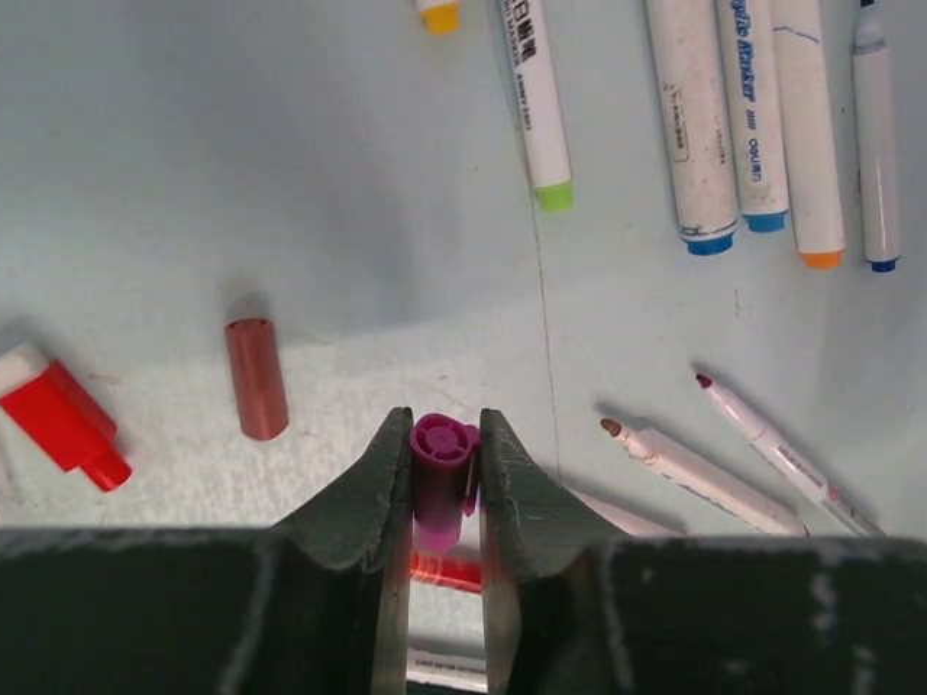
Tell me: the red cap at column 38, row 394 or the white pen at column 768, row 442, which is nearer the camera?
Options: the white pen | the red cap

the red cap

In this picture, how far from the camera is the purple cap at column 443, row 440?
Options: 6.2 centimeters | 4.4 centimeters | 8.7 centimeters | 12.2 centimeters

12.2 centimeters

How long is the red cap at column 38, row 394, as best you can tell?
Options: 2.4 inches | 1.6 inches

1.6 inches

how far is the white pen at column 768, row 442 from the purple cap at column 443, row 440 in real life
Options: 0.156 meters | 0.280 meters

0.156 meters

